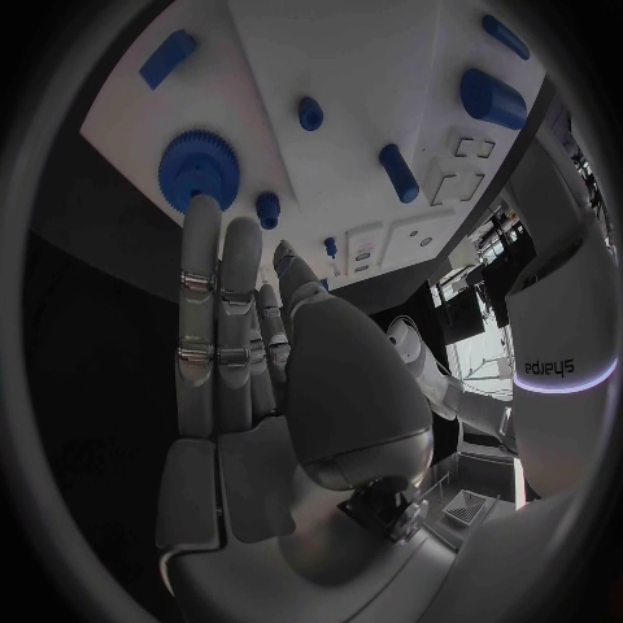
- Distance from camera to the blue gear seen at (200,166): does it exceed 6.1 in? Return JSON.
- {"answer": false}
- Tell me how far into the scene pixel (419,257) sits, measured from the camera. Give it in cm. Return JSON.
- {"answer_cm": 31.0}
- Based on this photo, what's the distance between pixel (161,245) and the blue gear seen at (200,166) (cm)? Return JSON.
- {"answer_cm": 11.5}
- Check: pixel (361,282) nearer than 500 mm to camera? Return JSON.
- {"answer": true}
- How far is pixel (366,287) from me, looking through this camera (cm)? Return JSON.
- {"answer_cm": 41.1}
